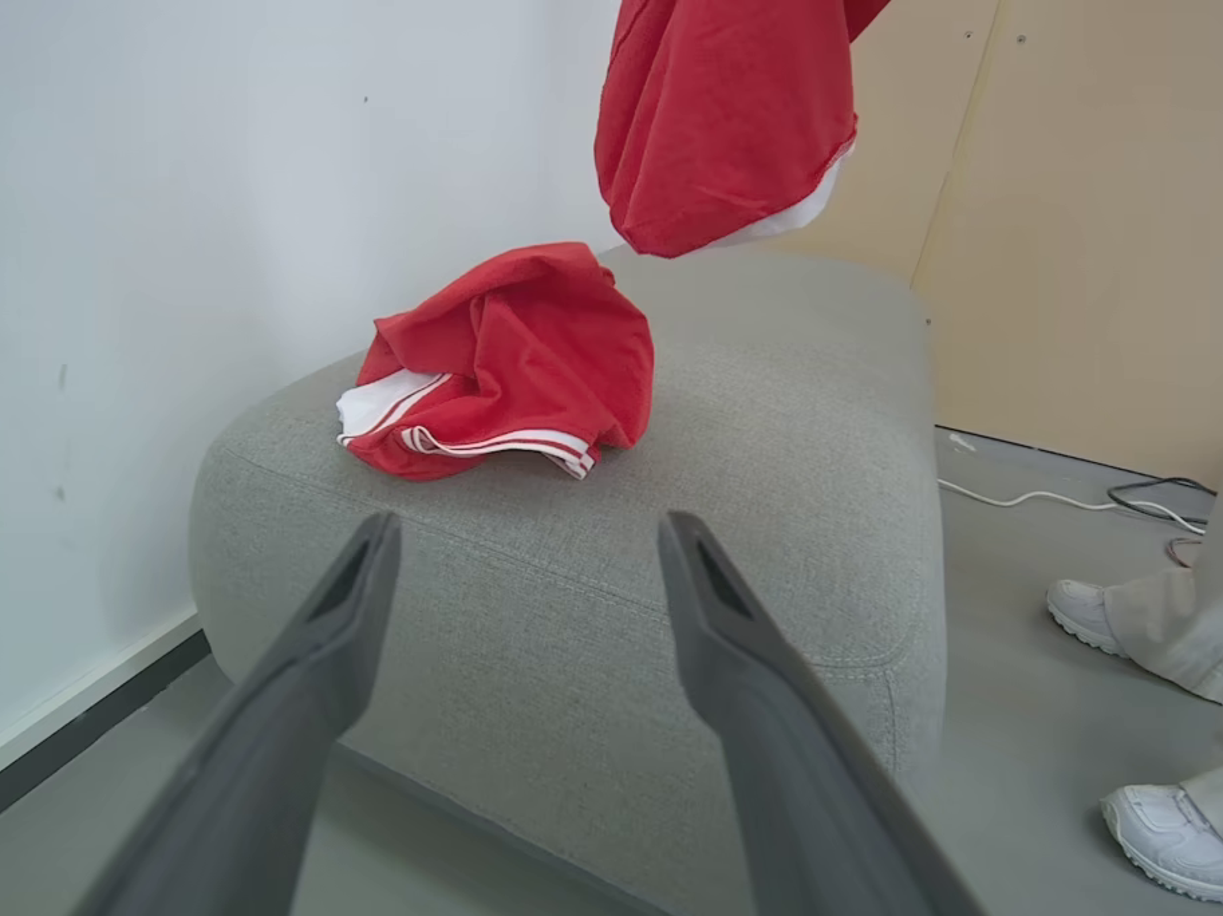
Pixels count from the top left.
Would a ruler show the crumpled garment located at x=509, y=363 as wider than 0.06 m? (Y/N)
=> Y.
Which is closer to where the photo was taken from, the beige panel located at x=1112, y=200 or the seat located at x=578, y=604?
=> seat
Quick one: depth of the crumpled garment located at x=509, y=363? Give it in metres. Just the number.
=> 0.419
